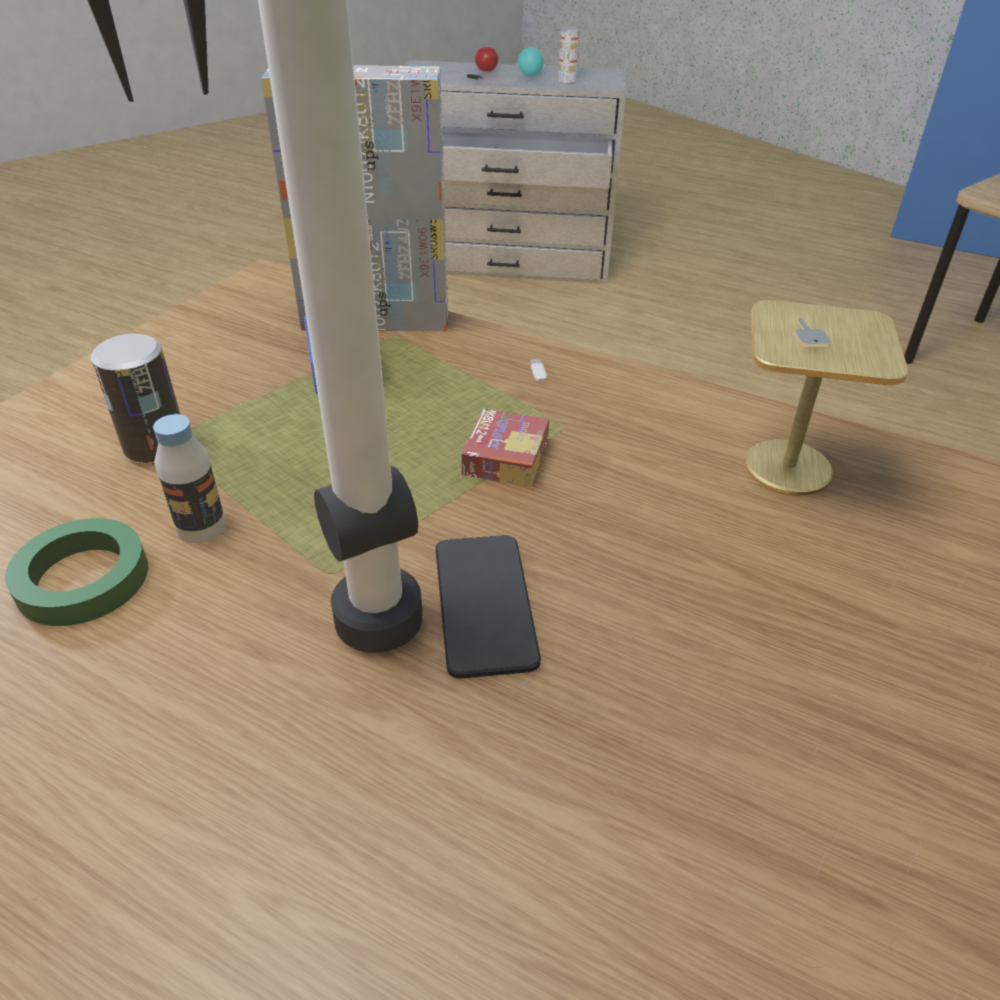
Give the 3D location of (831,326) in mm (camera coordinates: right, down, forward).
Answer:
(317, -166, 808)

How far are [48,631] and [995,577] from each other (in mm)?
839

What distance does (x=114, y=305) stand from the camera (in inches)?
98.82

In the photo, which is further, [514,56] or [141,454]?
[514,56]

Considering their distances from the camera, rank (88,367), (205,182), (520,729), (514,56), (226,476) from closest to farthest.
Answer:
1. (520,729)
2. (226,476)
3. (88,367)
4. (205,182)
5. (514,56)

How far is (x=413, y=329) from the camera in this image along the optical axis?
111.2 cm

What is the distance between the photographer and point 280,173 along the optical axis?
0.981 meters

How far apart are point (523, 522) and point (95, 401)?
0.533 metres

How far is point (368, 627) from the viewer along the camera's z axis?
679 mm

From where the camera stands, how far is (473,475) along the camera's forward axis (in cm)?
87.7

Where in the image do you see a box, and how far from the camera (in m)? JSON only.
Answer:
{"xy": [505, 447], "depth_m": 0.871}

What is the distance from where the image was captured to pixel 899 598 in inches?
29.69

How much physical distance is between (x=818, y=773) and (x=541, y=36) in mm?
4768

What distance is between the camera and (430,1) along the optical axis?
13.882 ft

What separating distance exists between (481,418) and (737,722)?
419 millimetres

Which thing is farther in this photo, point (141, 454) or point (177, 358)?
point (177, 358)

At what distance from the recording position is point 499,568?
766mm

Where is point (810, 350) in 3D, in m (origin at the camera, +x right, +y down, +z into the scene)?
(0.284, -0.137, 0.773)
